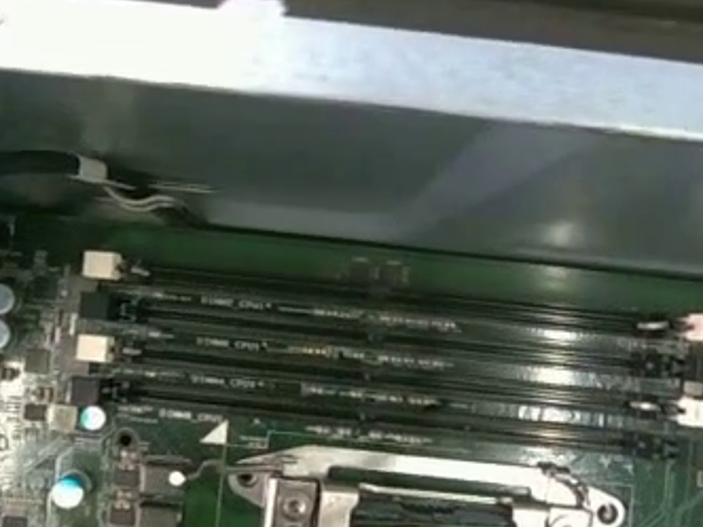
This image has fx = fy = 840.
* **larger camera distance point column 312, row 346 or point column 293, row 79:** Point column 312, row 346
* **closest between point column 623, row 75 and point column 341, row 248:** Point column 623, row 75
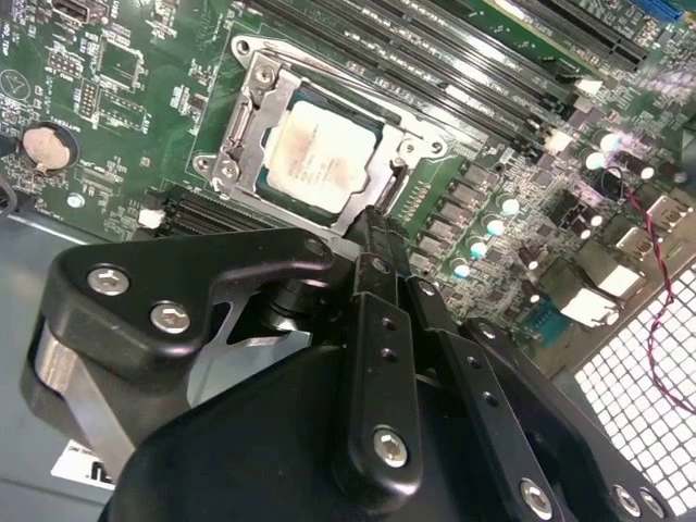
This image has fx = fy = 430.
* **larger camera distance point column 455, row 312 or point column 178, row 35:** Point column 455, row 312
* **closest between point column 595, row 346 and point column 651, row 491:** Point column 651, row 491
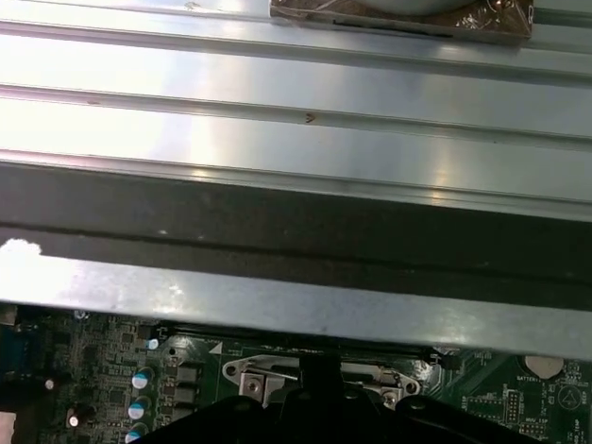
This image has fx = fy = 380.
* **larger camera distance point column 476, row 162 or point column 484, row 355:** Point column 476, row 162
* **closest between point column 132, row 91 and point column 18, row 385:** Point column 18, row 385
